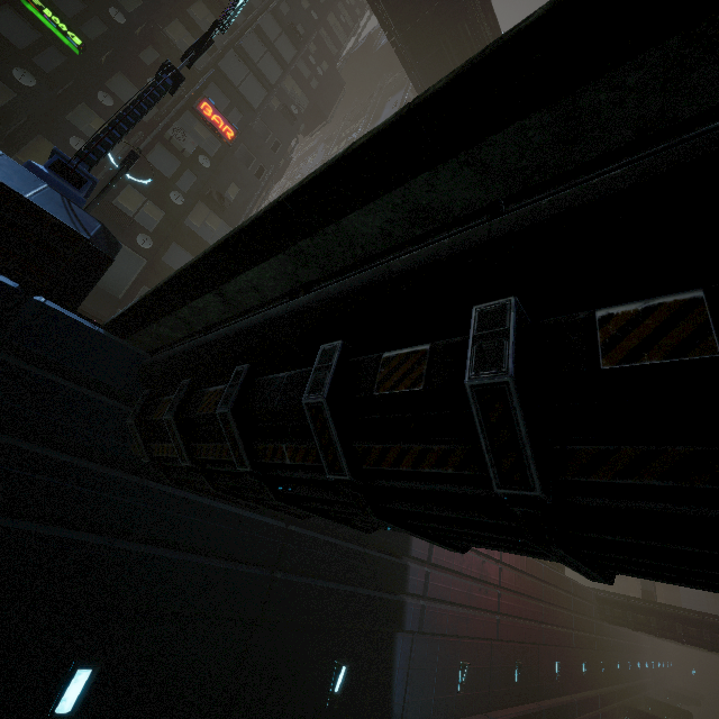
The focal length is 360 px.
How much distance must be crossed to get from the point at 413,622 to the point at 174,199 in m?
19.8

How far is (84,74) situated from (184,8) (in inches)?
379

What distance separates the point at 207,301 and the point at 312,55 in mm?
34804

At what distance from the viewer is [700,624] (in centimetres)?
2344

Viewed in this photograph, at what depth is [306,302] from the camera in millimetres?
3322

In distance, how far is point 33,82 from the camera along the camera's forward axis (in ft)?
44.9

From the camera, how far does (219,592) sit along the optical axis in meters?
6.54

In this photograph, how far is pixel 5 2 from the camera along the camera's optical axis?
13.5m

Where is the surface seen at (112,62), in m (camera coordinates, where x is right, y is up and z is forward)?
(-12.01, 14.48, 17.52)

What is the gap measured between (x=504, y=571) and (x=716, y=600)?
43.9 meters

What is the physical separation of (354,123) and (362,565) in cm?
4836

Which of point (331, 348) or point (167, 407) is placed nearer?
point (331, 348)

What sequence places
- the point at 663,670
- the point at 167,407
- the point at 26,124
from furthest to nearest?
1. the point at 663,670
2. the point at 26,124
3. the point at 167,407

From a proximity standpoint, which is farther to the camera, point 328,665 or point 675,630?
point 675,630

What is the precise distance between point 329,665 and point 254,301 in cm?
880

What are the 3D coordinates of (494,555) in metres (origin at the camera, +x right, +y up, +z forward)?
(5.77, -8.35, 15.32)

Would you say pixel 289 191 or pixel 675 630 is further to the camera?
pixel 675 630

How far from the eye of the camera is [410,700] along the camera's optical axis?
1028 cm

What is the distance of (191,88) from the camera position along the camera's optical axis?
18.9 metres

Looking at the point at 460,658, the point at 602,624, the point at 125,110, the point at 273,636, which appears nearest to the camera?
the point at 273,636

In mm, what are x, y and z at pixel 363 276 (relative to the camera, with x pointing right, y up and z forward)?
(32, 668, 2910)

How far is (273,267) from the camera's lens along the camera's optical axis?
3.72 metres

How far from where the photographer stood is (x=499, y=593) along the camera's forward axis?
15180mm
